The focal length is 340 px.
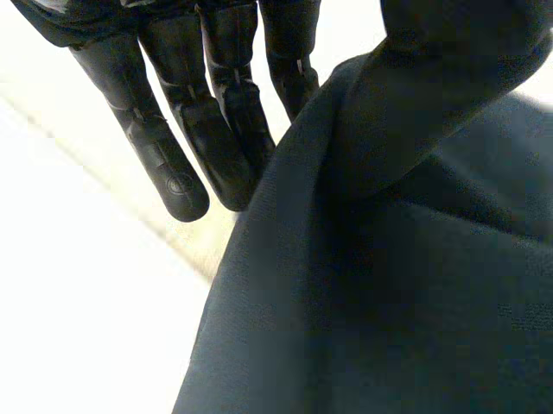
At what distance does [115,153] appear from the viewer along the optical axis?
1.677ft

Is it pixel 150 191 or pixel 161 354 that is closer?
pixel 161 354

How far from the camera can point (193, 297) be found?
0.466 meters

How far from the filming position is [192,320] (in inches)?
17.49

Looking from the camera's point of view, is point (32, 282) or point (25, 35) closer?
point (32, 282)

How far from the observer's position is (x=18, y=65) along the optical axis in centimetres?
50.0

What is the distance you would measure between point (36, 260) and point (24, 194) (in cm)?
10.8

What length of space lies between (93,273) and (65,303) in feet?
0.152

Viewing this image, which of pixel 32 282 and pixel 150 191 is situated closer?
pixel 32 282

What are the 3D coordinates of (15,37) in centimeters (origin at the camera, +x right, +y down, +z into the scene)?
(-38.5, -25.4, 49.5)

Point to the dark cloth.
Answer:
[389, 303]

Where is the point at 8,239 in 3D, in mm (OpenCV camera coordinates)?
(-349, 38, 435)

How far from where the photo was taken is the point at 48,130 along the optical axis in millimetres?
507

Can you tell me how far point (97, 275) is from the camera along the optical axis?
433 mm

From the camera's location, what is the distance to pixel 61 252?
0.440 meters

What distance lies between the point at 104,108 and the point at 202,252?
0.262 metres

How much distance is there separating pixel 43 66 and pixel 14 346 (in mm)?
389

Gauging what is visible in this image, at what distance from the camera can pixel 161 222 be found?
52.2 centimetres
